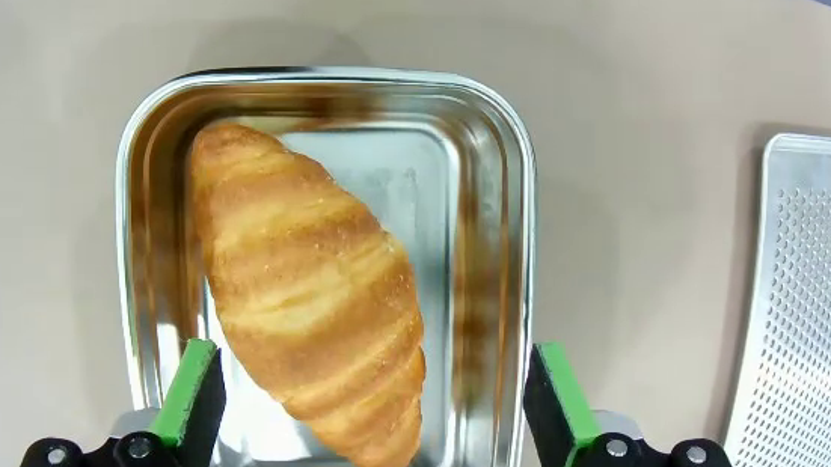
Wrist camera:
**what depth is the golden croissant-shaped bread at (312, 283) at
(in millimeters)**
167 mm

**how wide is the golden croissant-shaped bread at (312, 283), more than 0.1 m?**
nope

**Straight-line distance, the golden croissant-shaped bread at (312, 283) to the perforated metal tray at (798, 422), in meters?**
0.325 m

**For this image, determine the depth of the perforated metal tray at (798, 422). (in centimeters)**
25.2 cm

